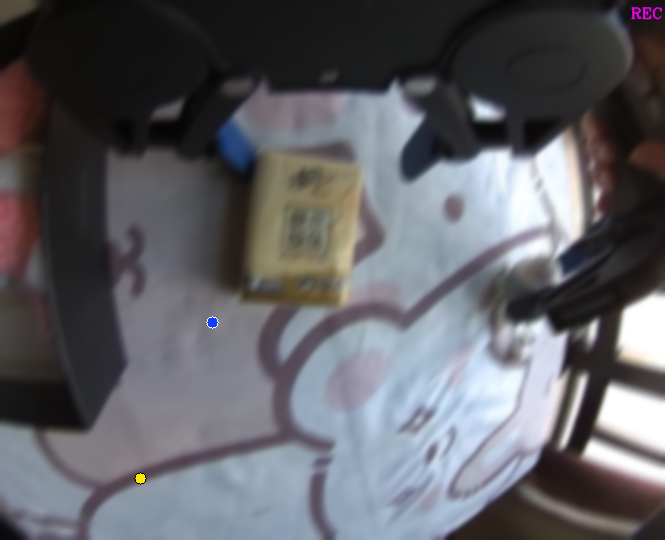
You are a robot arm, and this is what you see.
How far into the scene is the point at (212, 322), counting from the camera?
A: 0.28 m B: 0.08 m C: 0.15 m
C: 0.15 m
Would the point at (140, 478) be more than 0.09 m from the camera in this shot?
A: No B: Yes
B: Yes
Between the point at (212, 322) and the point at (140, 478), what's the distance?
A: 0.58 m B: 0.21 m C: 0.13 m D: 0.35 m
C: 0.13 m
